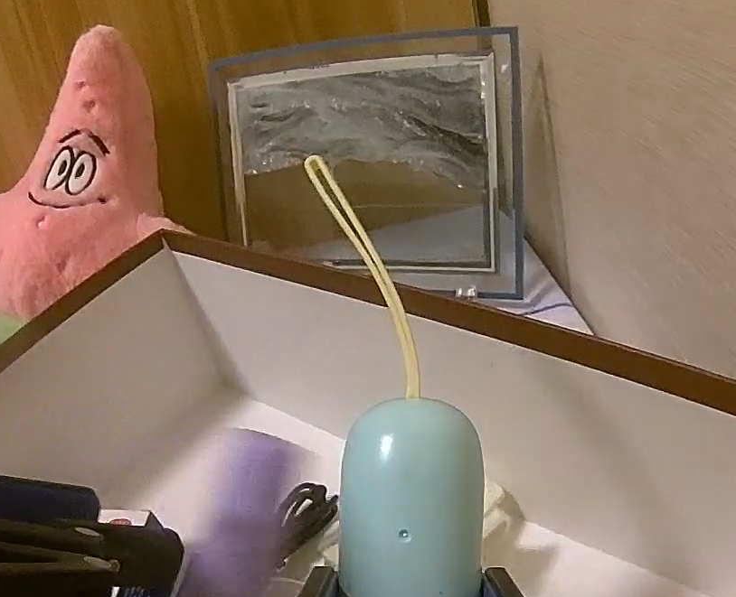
From this vantage point, how far off is pixel (301, 166)?
=> 18 inches.
Is the distance from the camera to pixel (580, 410) greater than the distance to pixel (266, 45)?
=> No.
How much distance separates the camera from pixel (165, 160)?
=> 19 inches.
Does pixel (573, 417) sit beyond the 5.3 inches mark from the camera?
=> Yes.
How far does pixel (699, 416) lie from the point of view of this shot?
=> 8 inches.
If I drew a straight line from pixel (699, 416) to pixel (301, 166), how long would it be?
=> 13 inches.
Pixel (718, 145) is how far from pixel (573, 417)?
=> 5 inches.
